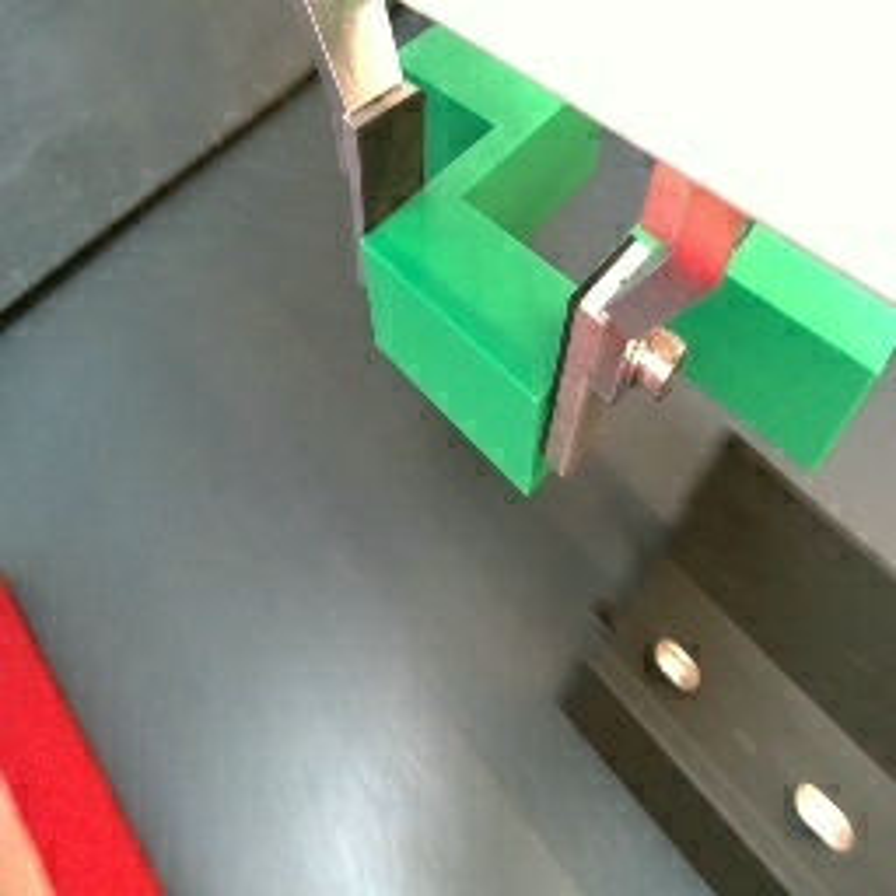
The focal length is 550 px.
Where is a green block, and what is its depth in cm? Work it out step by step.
Pixel: (470, 316)
Edges: (366, 241), (562, 273)
Apparent span = sqrt((562 - 366)^2 + (273 - 241)^2) = 199 px
Real span ≈ 5.5 cm
Depth = focal length * real span / apparent span = 550 * 5.5 / 199 = 15.2 cm
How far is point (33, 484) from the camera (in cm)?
22.9
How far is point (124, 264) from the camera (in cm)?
27.6
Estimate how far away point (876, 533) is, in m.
0.21
